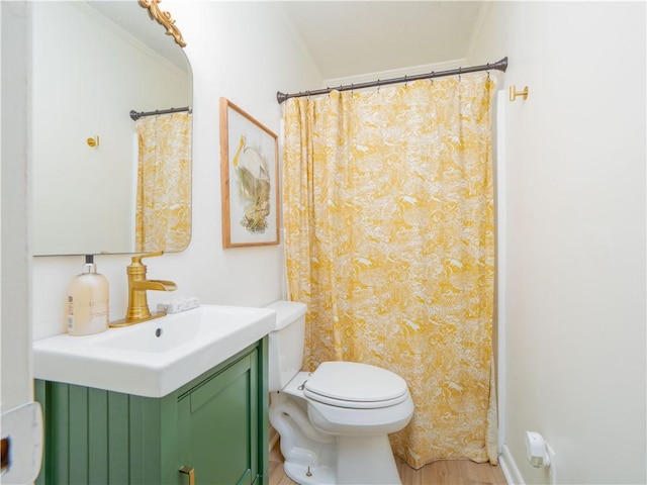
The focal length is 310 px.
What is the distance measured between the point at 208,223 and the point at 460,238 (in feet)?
3.91

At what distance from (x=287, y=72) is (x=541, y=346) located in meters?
1.96

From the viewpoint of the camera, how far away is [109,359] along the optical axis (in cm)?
56

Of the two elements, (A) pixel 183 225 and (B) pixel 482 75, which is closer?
(A) pixel 183 225

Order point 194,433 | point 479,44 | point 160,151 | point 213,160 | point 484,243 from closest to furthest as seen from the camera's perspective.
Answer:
point 194,433
point 160,151
point 213,160
point 484,243
point 479,44

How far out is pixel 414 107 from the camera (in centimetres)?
160

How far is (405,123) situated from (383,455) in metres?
1.60

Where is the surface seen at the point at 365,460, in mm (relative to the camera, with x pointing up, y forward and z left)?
(-961, 1352, -185)

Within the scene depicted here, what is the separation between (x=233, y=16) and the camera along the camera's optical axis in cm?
139

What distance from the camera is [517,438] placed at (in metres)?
1.37

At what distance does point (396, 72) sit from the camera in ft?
8.18

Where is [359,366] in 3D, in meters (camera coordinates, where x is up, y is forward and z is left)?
(-0.62, 1.53, -0.18)

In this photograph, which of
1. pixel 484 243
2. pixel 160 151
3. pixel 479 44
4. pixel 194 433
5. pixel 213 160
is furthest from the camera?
pixel 479 44

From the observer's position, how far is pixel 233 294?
4.47 feet

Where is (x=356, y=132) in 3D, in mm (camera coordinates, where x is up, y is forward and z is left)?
(605, 1690, -181)

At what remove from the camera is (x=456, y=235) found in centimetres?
154

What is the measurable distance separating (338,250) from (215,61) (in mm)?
1056

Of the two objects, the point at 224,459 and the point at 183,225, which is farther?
the point at 183,225

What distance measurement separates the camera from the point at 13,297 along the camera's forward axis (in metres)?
0.24

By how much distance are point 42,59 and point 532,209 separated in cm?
155

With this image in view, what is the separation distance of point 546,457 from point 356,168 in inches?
56.2

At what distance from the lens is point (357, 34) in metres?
2.03

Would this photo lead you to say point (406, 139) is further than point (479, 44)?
No
